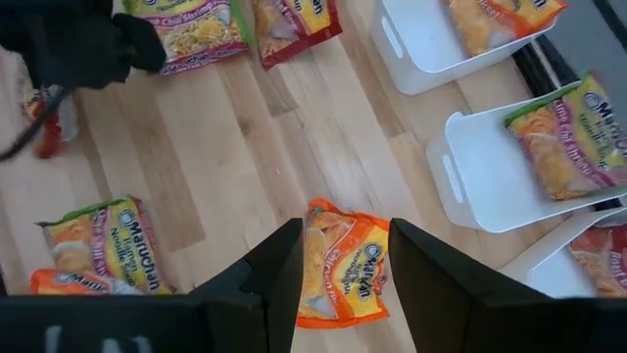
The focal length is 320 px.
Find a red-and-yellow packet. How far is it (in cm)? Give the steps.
Position in the image: (345, 277)
Edge pixels: (342, 327), (351, 212)
Size in the image = √((351 − 342)² + (327 − 212)²) = 115 px
Physical size ≈ 12.8 cm
Depth = focal length × physical size / size in the image = 320 × 12.8 / 115 = 35.6 cm
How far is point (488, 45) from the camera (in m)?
0.414
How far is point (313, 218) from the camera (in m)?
0.381
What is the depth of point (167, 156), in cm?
40.5
